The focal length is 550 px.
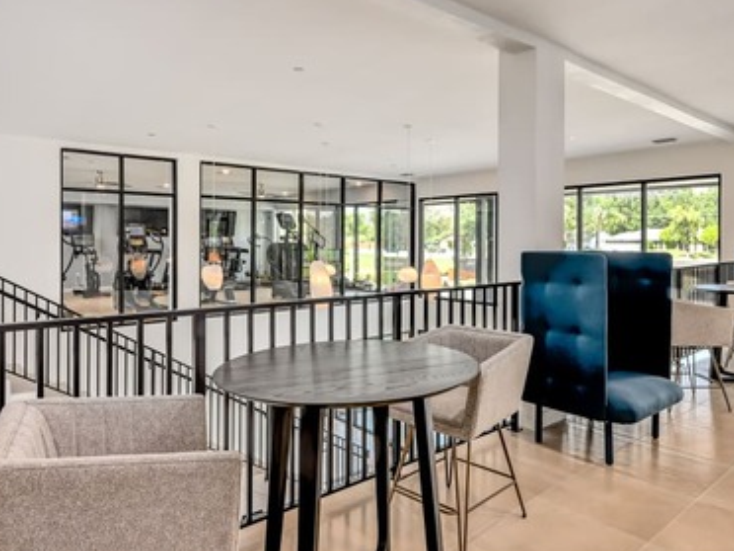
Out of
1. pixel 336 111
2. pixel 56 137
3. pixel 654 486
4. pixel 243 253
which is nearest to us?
pixel 654 486

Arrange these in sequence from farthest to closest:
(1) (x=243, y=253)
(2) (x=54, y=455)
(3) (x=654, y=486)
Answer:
1. (1) (x=243, y=253)
2. (3) (x=654, y=486)
3. (2) (x=54, y=455)

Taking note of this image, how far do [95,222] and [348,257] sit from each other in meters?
4.30

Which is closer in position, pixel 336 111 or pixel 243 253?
pixel 336 111

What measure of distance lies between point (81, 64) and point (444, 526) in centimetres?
434

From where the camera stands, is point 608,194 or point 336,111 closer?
point 336,111

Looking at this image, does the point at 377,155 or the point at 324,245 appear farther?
the point at 324,245

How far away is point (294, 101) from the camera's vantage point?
5.58 meters

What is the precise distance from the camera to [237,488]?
4.72 ft

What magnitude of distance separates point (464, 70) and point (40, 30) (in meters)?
3.02

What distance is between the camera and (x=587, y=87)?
4.84 metres

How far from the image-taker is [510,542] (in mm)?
2351

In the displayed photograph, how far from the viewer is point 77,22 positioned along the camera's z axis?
146 inches

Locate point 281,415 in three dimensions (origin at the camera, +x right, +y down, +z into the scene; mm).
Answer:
(-290, 493, 2006)

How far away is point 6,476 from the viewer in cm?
131

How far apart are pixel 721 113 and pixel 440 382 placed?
5.74 metres

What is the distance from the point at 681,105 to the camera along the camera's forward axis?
524cm

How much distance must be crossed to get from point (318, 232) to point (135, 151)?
332cm

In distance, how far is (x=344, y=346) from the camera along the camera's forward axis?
239 cm

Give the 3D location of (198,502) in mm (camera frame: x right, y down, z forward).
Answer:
(-404, 556, 1422)

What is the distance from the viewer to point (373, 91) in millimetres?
5146

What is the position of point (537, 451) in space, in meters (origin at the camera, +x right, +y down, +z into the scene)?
(1.07, 1.08, 3.34)

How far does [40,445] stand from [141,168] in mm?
7724
